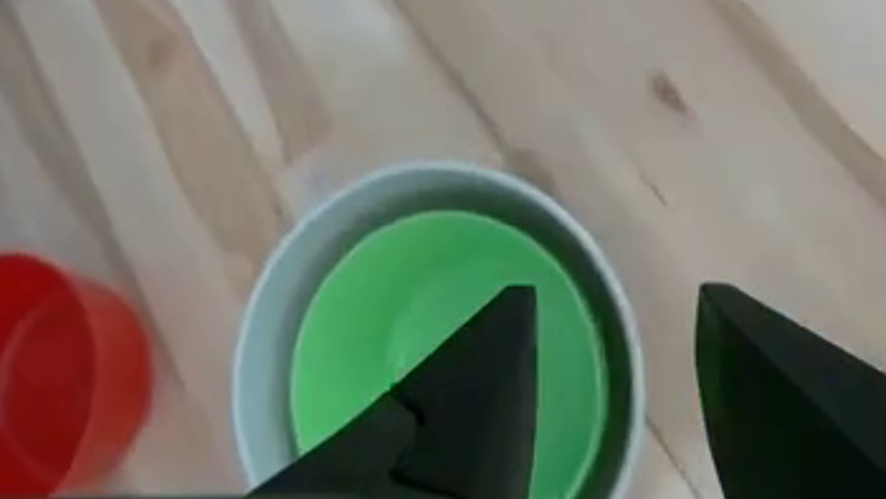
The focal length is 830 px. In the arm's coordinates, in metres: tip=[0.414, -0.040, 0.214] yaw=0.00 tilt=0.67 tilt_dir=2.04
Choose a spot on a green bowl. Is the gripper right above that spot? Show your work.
Green bowl: pixel (418, 274)
Where the gripper would land: (782, 368)
Gap right in the image ≈ -0.135 m
Gap up in the image ≈ 0.036 m
Image right, in the arm's axes = (cos(yaw), sin(yaw)) = (cos(0.00), sin(0.00)) = (1.000, 0.000)
Image up, in the arm's axes = (-sin(yaw), cos(yaw)) = (0.000, 1.000)
Move = gap right · image right + gap up · image up = -0.135 · (1.000, 0.000) + 0.036 · (0.000, 1.000) = (-0.135, 0.036) m
Goal = tip + move = (0.414, -0.040) + (-0.135, 0.036) = (0.279, -0.004) m
Length of the move = √((-0.135)² + 0.036²) = 0.140 m
Lined up (within 0.02 m)? 0.140 ≥ 0.02, so no
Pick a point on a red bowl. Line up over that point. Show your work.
Red bowl: pixel (18, 398)
Where the gripper would land: (782, 368)
Gap right in the image ≈ -0.366 m
Gap up in the image ≈ -0.015 m
Image right, in the arm's axes = (cos(yaw), sin(yaw)) = (cos(0.00), sin(0.00)) = (1.000, 0.000)
Image up, in the arm's axes = (-sin(yaw), cos(yaw)) = (0.000, 1.000)
Move = gap right · image right + gap up · image up = -0.366 · (1.000, 0.000) + (-0.015) · (0.000, 1.000) = (-0.366, -0.015) m
Goal = tip + move = (0.414, -0.040) + (-0.366, -0.015) = (0.048, -0.055) m
Length of the move = √((-0.366)² + (-0.015)²) = 0.366 m
Already lined up (within 0.02 m)? 0.366 ≥ 0.02, so no
